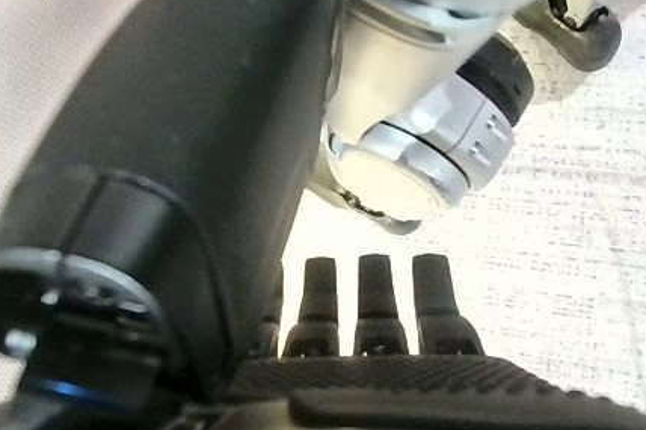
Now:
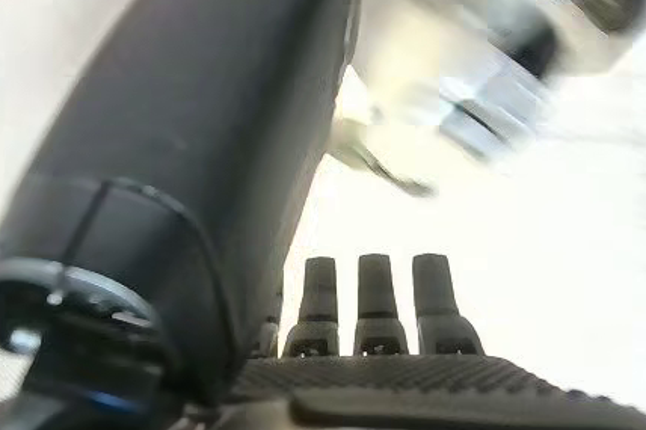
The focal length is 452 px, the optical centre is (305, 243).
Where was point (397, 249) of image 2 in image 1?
hidden
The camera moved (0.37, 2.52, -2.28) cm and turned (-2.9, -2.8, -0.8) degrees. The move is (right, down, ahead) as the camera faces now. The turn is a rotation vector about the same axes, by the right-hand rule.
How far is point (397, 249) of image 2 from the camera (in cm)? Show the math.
In image 1: hidden, so can't triangulate
Depth ≈ 63.5 cm
